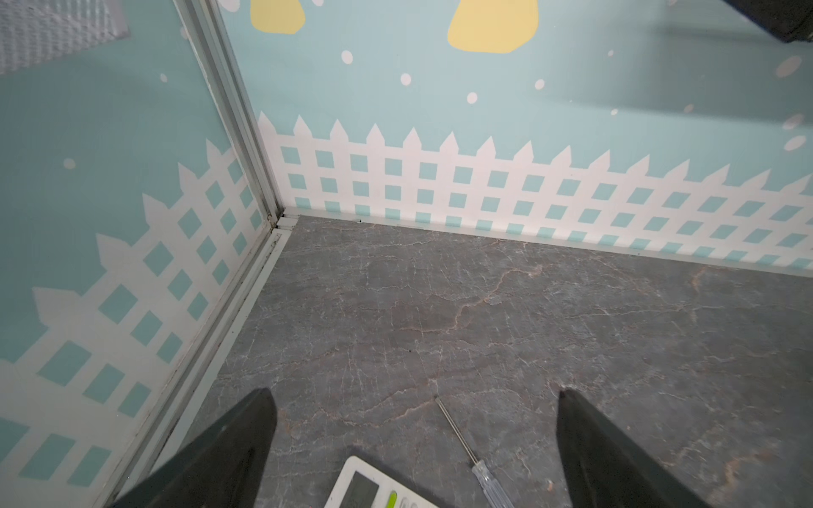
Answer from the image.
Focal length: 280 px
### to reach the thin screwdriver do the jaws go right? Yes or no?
Yes.

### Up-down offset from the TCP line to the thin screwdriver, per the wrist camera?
Offset is 9.6 inches down.

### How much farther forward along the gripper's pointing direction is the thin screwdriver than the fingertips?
Approximately 3.5 inches.

